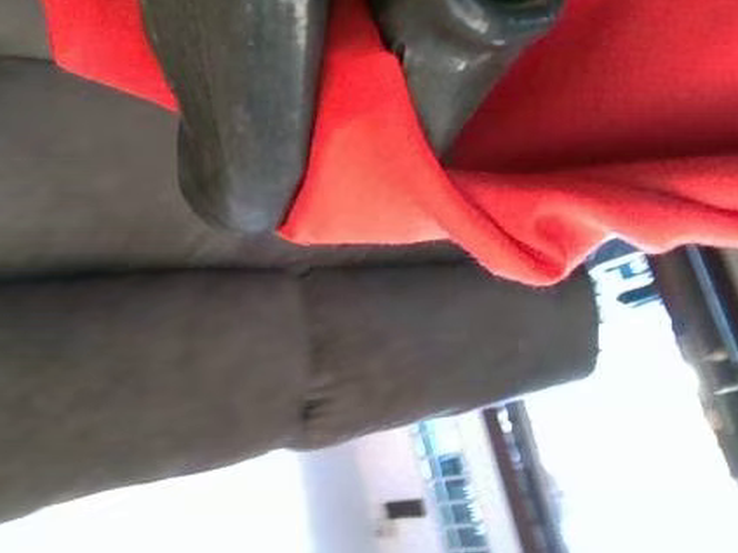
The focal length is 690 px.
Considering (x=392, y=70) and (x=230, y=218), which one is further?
(x=230, y=218)

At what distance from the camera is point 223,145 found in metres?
0.064

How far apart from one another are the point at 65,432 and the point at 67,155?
0.247 m

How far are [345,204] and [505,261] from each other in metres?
0.019

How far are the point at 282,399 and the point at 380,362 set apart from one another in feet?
0.448

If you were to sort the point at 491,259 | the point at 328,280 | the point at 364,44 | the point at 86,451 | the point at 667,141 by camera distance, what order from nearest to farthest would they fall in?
the point at 364,44, the point at 491,259, the point at 667,141, the point at 86,451, the point at 328,280

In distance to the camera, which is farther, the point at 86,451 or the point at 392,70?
the point at 86,451

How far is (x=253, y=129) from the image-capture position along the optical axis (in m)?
0.060

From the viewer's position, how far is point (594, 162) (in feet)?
0.329

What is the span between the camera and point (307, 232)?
0.084 m

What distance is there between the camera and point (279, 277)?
2.684 feet

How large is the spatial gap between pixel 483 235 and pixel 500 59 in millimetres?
21

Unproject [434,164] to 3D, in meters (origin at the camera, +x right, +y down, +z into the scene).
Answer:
(0.006, -0.011, 0.065)

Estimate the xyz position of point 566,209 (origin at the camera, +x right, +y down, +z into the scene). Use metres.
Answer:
(0.023, -0.008, 0.085)

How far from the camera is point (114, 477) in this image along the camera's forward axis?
25.97 inches

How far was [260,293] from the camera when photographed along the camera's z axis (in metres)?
0.787

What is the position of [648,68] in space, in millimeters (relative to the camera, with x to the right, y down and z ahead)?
(39, -30, 100)

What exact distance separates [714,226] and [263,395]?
71.3 cm

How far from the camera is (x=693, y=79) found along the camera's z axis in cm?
10.2

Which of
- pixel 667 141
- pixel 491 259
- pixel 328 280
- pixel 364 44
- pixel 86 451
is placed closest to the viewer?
pixel 364 44

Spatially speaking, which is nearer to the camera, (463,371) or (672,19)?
(672,19)

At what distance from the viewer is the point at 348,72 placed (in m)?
0.059

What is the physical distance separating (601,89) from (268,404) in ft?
2.367
